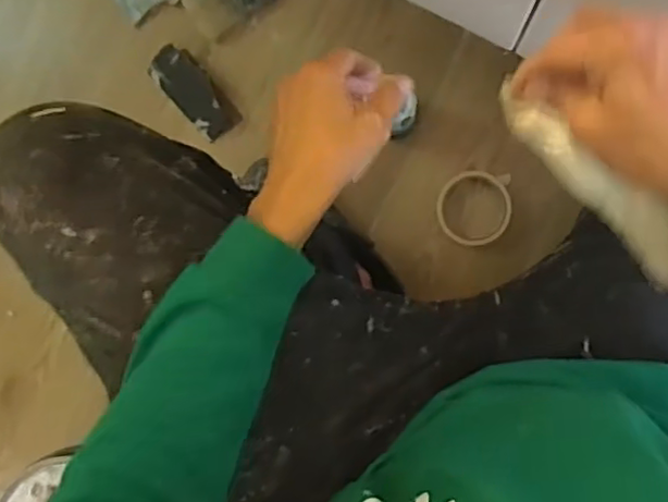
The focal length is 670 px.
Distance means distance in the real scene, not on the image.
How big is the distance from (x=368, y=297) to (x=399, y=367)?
62 mm

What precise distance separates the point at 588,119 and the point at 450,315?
28.7cm

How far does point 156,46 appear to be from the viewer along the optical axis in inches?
35.78

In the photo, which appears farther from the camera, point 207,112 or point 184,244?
point 207,112

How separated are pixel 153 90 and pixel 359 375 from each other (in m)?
0.549

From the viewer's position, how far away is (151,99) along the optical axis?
2.995 ft

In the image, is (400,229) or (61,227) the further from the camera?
(400,229)

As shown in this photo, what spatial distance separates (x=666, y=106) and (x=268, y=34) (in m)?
0.667

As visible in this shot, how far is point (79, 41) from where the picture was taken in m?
0.941

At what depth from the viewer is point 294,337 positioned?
510 mm

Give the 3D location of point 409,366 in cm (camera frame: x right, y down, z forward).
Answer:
(6.2, 9.0, 53.9)

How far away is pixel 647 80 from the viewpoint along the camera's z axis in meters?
0.291

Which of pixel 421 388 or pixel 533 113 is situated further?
pixel 421 388

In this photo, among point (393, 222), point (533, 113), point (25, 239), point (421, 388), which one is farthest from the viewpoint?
point (393, 222)

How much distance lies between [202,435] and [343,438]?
0.414 ft

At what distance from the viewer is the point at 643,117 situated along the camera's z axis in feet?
0.962

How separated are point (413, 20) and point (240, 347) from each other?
55.6 centimetres

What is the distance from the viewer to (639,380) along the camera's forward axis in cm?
51.3

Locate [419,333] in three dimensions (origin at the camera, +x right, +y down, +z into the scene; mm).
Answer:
(72, 67, 555)

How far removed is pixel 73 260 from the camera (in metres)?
0.464

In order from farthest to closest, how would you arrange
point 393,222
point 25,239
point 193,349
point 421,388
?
point 393,222 → point 421,388 → point 25,239 → point 193,349

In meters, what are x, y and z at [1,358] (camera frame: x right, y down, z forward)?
(-0.401, 0.130, 0.961)

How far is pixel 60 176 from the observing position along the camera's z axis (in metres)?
0.454
